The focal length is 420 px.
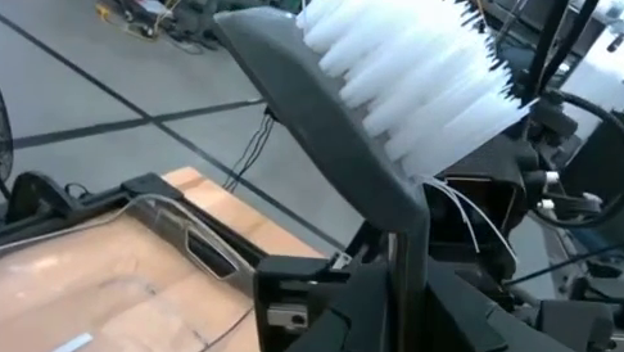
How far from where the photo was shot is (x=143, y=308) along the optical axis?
453mm

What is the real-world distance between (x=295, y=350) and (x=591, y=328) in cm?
15.4

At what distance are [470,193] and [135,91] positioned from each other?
116.90 inches

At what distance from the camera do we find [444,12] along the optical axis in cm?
7.5

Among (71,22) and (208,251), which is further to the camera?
(71,22)

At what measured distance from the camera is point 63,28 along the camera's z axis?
3132mm

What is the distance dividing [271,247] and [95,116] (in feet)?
6.957

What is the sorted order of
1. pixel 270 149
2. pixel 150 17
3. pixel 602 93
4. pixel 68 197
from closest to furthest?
pixel 68 197 < pixel 270 149 < pixel 150 17 < pixel 602 93

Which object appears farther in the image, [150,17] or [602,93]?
[602,93]

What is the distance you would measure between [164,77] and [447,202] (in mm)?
3374

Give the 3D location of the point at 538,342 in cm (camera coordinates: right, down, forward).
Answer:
(3.3, 2.5, 5.7)

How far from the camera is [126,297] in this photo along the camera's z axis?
457 mm

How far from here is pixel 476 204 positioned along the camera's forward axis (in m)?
0.190

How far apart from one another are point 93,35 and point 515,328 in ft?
12.391

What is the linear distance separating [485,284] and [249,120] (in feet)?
10.826

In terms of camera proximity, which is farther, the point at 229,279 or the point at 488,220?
the point at 229,279

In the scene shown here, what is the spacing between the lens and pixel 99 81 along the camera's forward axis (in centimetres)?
273.5

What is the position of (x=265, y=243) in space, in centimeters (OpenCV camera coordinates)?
(-7.0, 10.3, 64.0)

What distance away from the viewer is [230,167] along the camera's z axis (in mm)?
2614

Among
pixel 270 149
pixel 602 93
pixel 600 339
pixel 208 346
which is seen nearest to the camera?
pixel 600 339

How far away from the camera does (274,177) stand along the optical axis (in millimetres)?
2830

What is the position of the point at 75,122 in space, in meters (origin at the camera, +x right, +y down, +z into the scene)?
(-1.201, -0.268, 2.261)

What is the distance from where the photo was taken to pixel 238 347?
46.2cm
